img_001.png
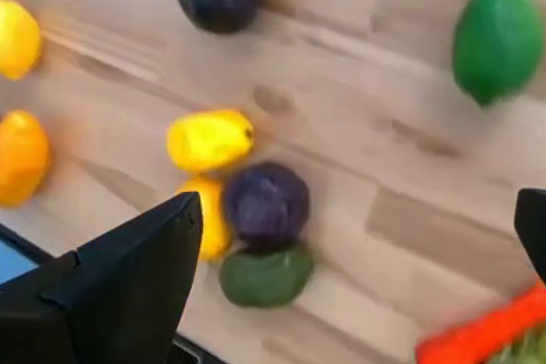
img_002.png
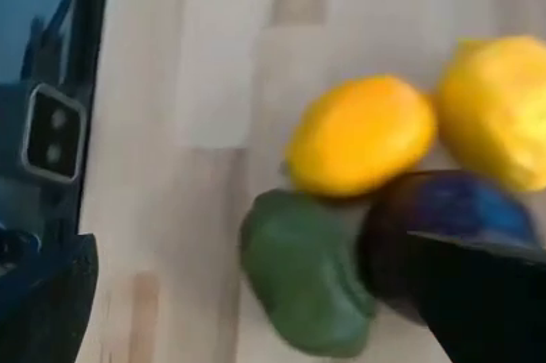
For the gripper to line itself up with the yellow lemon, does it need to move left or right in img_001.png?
Left.
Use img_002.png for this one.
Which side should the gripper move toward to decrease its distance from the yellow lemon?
Right.
